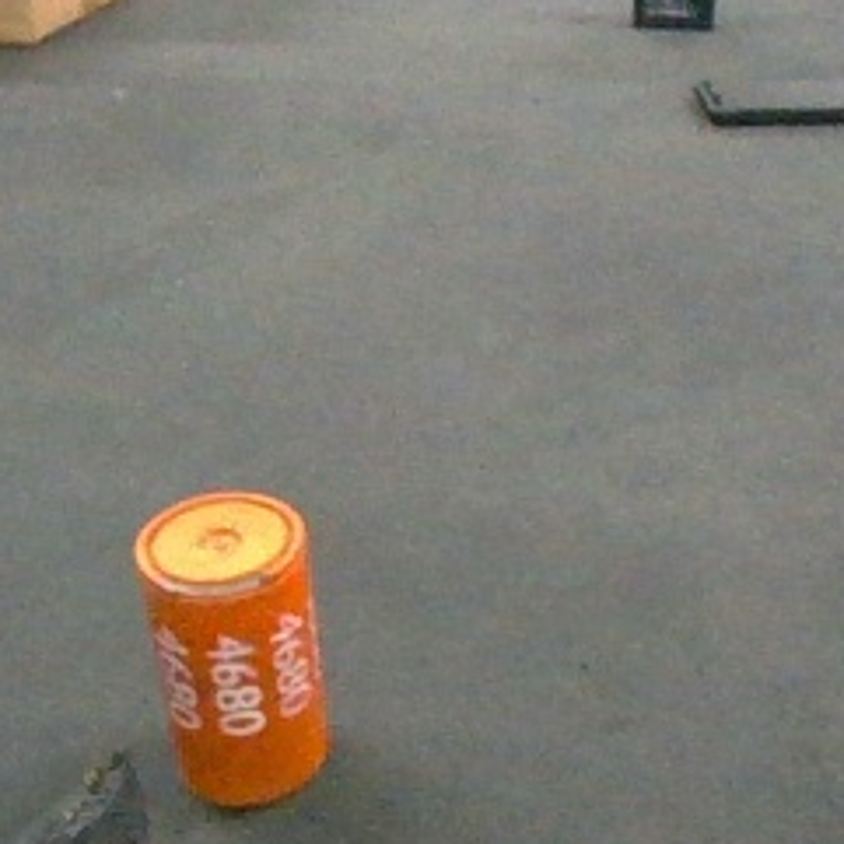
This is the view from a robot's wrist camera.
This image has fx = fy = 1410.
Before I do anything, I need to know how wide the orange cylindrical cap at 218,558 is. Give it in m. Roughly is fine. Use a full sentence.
Measured across, the orange cylindrical cap at 218,558 comes to 0.04 metres.
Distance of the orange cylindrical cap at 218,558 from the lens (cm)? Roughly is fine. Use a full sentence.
The orange cylindrical cap at 218,558 sits 37 centimetres from the camera.
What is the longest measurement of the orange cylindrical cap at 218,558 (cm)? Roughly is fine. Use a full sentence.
The true length of the orange cylindrical cap at 218,558, not its pixel size, is 9 centimetres.
